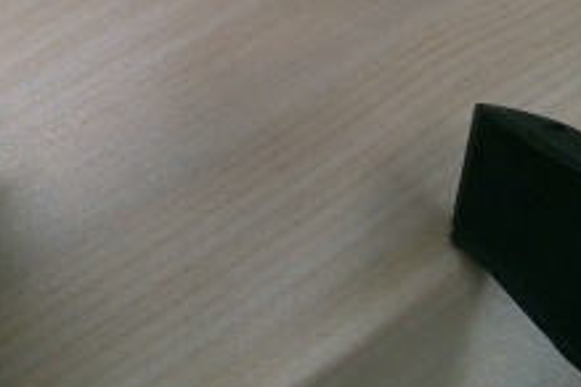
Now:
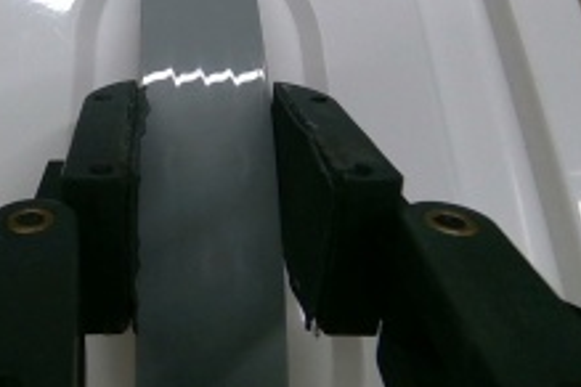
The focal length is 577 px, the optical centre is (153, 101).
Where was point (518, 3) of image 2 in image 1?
out of view
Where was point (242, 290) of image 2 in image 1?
out of view
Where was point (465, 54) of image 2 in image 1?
out of view
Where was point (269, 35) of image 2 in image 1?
out of view
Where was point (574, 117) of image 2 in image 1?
out of view
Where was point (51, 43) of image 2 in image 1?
out of view
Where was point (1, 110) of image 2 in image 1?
out of view
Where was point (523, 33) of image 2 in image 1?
out of view
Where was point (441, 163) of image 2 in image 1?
out of view
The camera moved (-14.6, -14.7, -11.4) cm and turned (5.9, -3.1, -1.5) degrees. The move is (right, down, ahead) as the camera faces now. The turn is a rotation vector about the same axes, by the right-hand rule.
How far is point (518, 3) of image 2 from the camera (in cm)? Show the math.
In image 1: out of view, so can't triangulate
Depth ≈ 11.5 cm
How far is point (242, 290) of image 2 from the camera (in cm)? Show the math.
In image 1: out of view, so can't triangulate
Depth ≈ 8.7 cm
